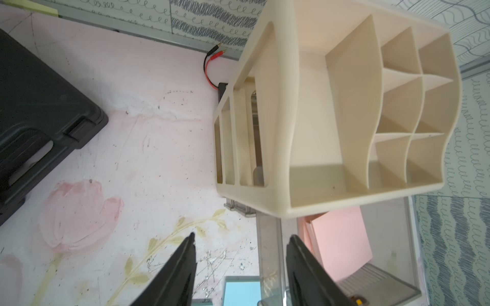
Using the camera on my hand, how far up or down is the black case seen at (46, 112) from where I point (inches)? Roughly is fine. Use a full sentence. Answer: In the wrist camera image, the vertical offset of the black case seen at (46, 112) from the gripper's pointing line is 1 in up.
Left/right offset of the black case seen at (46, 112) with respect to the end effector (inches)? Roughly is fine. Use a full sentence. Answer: The side offset from the fingertips to the black case seen at (46, 112) works out to 11 in left.
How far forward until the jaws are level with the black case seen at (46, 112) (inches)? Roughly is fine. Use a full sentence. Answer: The approach depth from the fingertips to the black case seen at (46, 112) is about 7 in.
